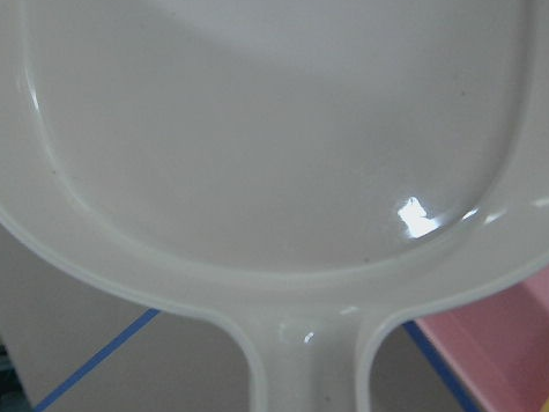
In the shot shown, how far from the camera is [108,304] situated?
23.67 inches

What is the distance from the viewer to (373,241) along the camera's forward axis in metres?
0.162

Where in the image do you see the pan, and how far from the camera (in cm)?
(280, 115), 18.1 cm

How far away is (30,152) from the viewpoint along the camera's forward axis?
16.3 cm

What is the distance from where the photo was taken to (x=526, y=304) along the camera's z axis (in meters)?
0.431

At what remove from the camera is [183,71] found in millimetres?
184

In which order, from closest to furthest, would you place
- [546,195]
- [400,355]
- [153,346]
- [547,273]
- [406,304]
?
[406,304]
[546,195]
[547,273]
[400,355]
[153,346]

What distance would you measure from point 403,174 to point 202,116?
2.70 inches

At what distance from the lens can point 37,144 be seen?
0.546 feet

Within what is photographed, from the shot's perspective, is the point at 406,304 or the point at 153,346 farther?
the point at 153,346

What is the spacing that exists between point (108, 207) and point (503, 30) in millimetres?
144

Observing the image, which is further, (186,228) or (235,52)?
(235,52)

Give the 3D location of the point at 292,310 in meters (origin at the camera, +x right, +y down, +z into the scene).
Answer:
(0.004, 0.025, 0.129)

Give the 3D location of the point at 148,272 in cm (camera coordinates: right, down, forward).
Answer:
(-3.4, 1.8, 14.5)

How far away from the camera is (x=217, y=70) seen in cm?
18.5

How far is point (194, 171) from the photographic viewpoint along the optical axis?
172 mm

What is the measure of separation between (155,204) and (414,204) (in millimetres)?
80

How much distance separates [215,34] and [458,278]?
0.377 feet
